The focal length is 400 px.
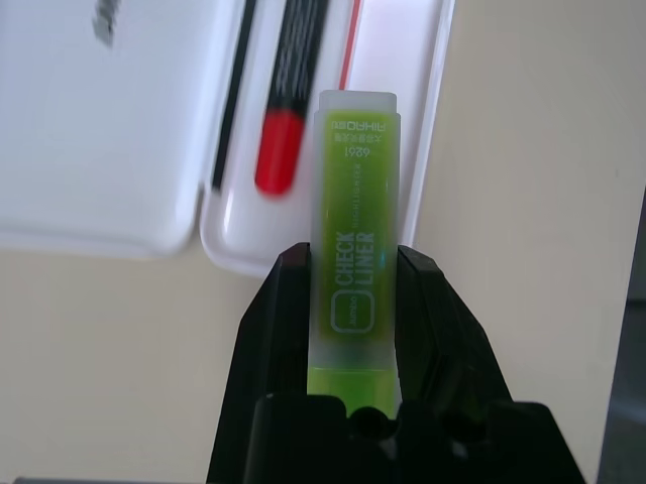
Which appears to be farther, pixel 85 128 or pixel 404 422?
pixel 85 128

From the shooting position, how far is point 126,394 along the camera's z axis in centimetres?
19.0

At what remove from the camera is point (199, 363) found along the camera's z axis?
0.597 ft

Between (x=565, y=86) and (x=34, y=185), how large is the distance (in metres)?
0.212

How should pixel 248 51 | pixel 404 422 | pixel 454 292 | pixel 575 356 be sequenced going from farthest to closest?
pixel 248 51, pixel 575 356, pixel 454 292, pixel 404 422

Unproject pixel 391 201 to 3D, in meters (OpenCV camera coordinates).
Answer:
(0.019, -0.012, 0.108)

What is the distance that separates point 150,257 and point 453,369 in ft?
0.513

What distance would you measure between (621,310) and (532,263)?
0.110ft

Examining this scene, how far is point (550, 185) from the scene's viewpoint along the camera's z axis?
0.153 metres

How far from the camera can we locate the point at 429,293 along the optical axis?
0.304ft

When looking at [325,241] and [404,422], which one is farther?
[325,241]

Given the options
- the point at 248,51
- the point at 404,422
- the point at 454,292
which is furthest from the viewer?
the point at 248,51

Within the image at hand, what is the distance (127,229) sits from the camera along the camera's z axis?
0.512ft

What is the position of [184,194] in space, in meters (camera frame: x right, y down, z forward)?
(-0.060, -0.022, 0.172)

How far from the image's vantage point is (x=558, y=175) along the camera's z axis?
15.2cm

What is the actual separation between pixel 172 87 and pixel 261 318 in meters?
0.121

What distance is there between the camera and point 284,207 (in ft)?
0.573

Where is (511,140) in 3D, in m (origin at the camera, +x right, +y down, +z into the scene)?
(0.075, -0.041, 0.157)

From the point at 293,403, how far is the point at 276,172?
121 mm

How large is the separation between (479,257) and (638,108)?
0.080 m

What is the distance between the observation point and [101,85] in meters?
0.145

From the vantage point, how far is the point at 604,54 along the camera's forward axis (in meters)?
0.151
